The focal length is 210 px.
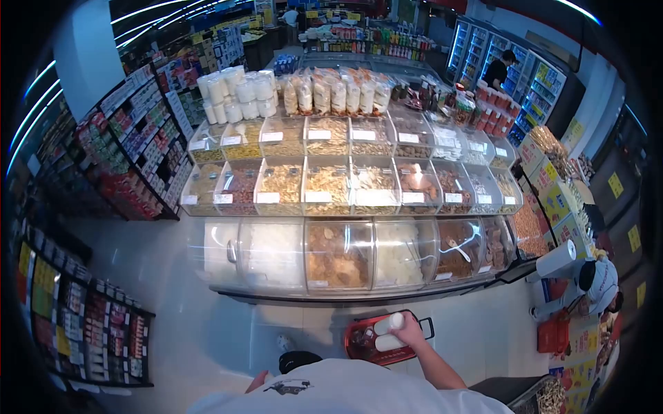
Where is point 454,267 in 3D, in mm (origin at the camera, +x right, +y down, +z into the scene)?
(677, 313, 995)

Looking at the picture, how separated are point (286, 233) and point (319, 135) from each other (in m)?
0.494

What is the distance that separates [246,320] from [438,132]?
282.5cm

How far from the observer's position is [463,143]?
2.958 feet

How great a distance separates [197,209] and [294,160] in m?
0.507

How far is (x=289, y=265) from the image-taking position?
0.998m

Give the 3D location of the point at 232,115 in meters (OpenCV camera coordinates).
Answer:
(-0.468, -0.455, 0.864)

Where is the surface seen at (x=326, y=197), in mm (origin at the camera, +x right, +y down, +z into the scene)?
(-15, -51, 822)

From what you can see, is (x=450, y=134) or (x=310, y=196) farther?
(x=450, y=134)

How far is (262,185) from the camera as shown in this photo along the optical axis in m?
0.884

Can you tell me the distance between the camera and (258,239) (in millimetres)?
1019

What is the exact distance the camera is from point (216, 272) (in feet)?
3.093

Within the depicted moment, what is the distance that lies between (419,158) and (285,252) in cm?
78.5

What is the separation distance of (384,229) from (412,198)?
30.6 centimetres

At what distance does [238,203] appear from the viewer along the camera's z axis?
836 millimetres

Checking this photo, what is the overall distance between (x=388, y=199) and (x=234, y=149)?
0.714 meters

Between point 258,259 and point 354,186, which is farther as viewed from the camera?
point 258,259

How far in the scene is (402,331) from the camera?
577 mm

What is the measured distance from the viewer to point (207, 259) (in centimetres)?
99.1

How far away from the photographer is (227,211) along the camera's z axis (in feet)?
2.800

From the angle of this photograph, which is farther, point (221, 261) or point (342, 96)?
point (221, 261)
